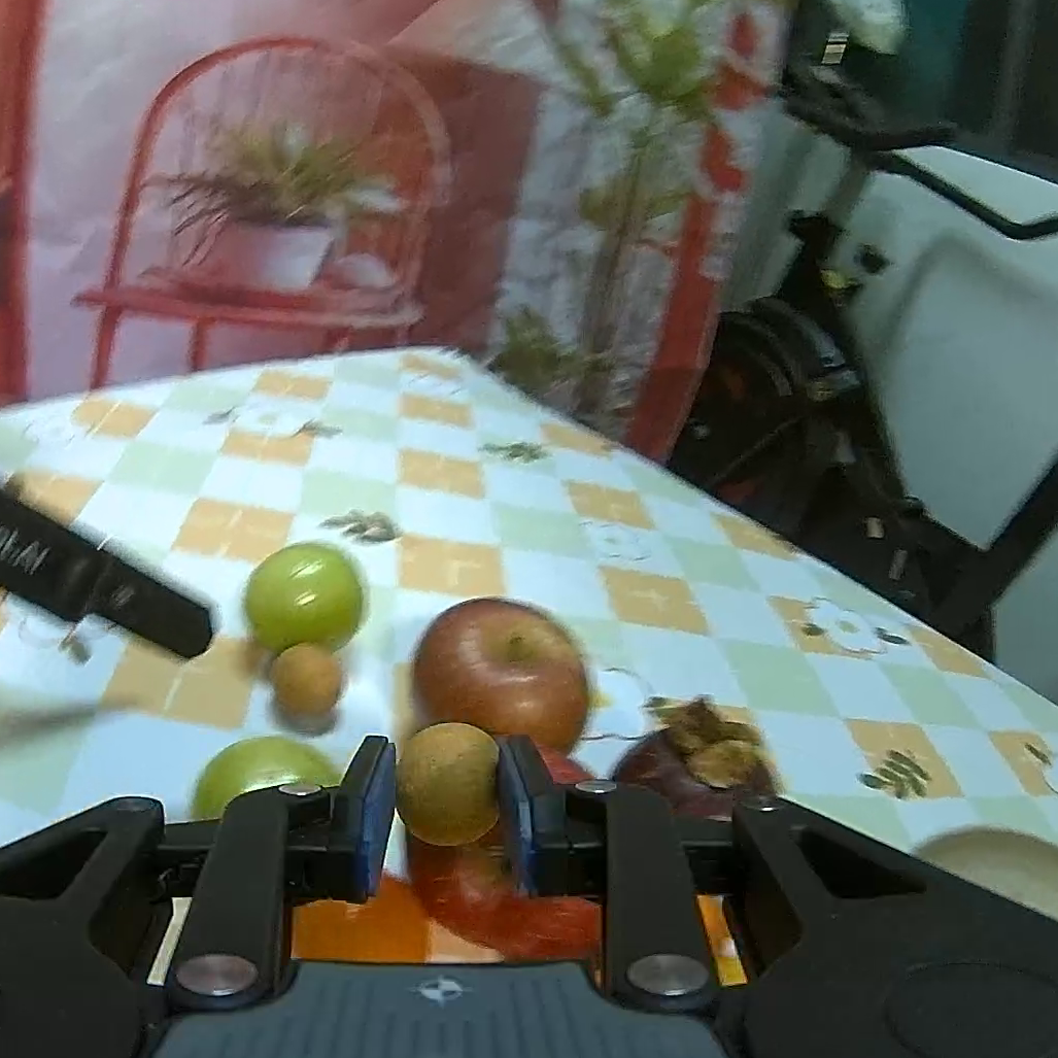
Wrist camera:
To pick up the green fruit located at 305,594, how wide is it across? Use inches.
Approximately 1.8 inches
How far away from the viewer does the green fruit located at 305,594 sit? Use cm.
Approximately 28.0 centimetres
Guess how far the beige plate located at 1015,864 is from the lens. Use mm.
Approximately 230 millimetres
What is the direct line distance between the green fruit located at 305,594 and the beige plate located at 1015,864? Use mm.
Approximately 308 millimetres
